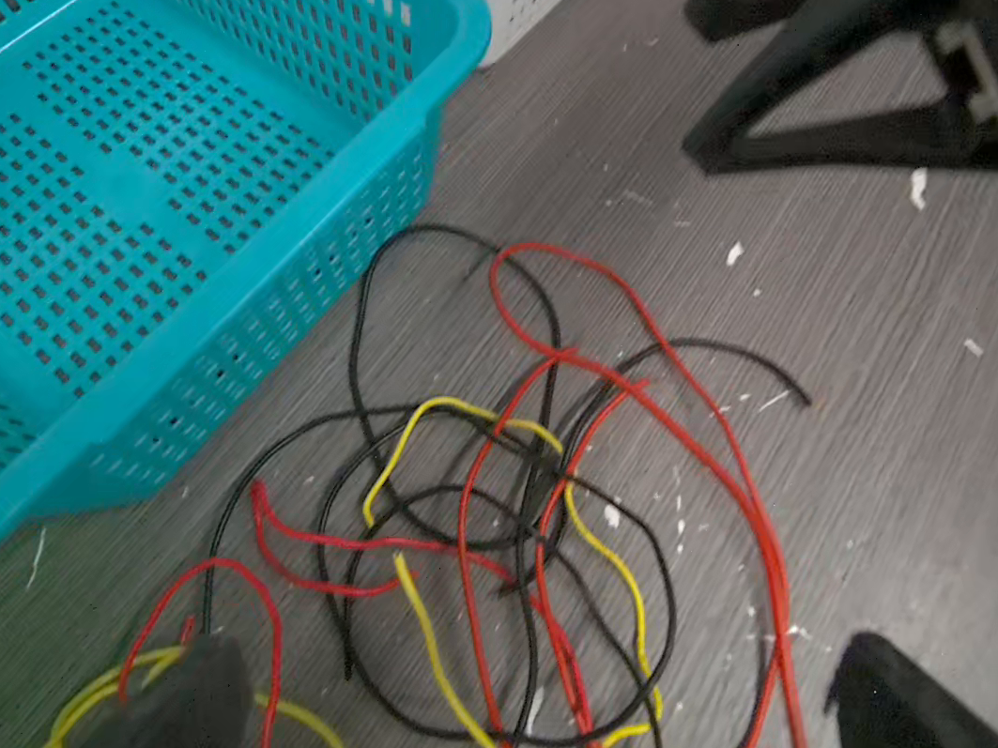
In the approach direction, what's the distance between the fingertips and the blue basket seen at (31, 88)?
Approx. 32.2 centimeters

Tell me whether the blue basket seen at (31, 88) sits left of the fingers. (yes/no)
Yes

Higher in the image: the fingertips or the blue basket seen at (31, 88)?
The blue basket seen at (31, 88)

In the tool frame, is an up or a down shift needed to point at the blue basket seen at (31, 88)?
Up

